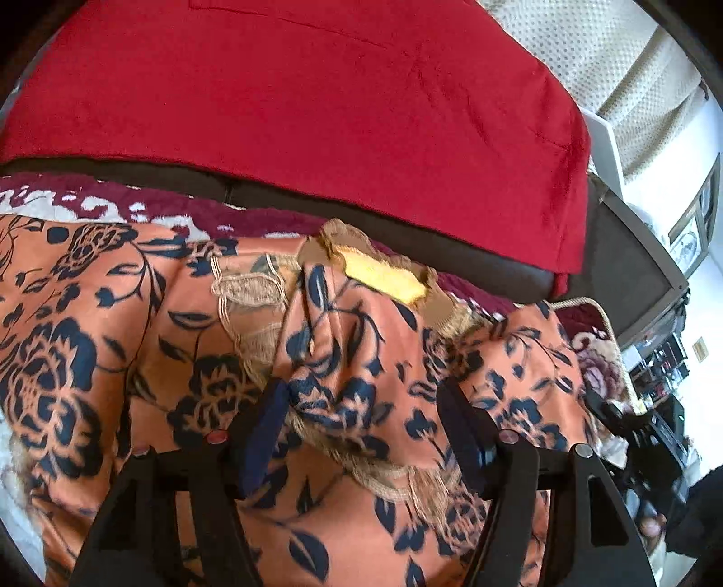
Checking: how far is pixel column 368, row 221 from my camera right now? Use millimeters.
Roughly 344 millimeters from the viewpoint.
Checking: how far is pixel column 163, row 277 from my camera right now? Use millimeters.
Roughly 137 millimeters from the viewpoint.
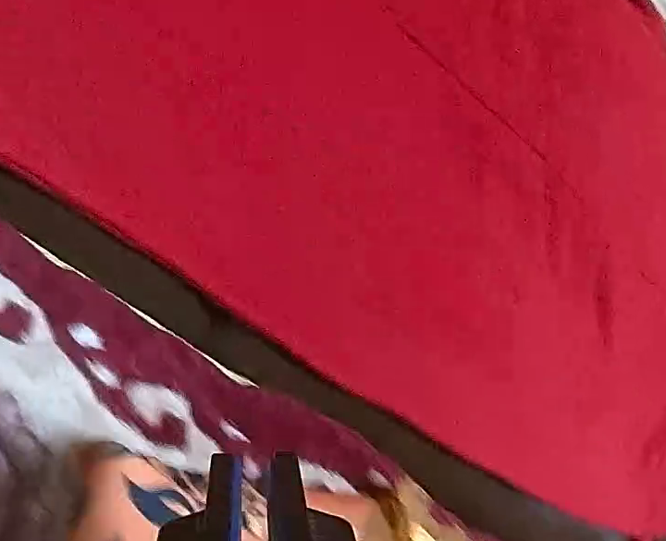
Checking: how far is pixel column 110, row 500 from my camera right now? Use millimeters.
Roughly 194 millimeters from the viewpoint.
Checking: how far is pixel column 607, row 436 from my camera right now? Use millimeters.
Roughly 556 millimeters from the viewpoint.
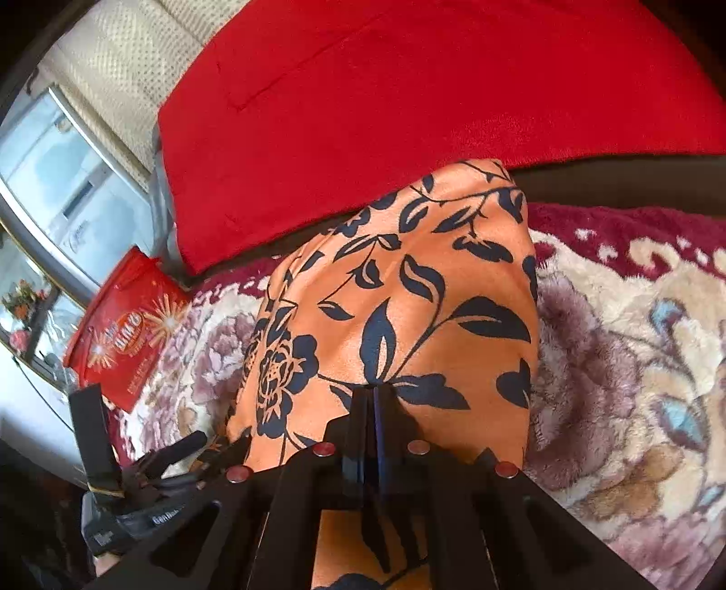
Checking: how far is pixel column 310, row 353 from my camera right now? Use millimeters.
Roughly 133 millimeters from the viewpoint.
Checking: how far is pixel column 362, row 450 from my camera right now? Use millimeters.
Roughly 75 millimeters from the viewpoint.
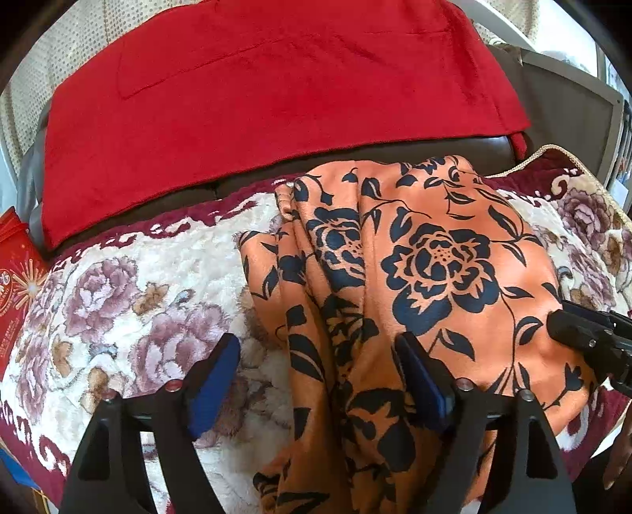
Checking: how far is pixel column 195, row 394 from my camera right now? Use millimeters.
Roughly 64 millimeters from the viewpoint.
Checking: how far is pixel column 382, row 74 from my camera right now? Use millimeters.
Roughly 303 millimeters from the viewpoint.
